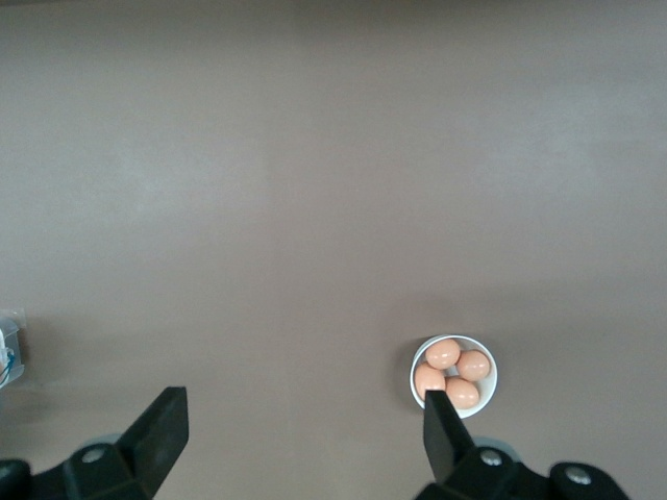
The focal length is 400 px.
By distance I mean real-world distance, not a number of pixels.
how far apart the point at [400, 42] and the point at [344, 473]
62.7 cm
Distance from the point at [150, 347] to the point at [338, 363]?
27.6 cm
Estimate the distance from the camera to the point at [122, 203].
57.2 cm
Q: distance between the point at [122, 203] and the point at [274, 246]?
22.6 cm
What's the depth of the point at [400, 42] in this frame?
54.9 cm
What's the camera depth reading for the point at [150, 347]?
58.9 cm
Give the depth of the point at [344, 473] relative to the camera.
60.1 cm
depth from camera for the point at [274, 246]
57.5 cm
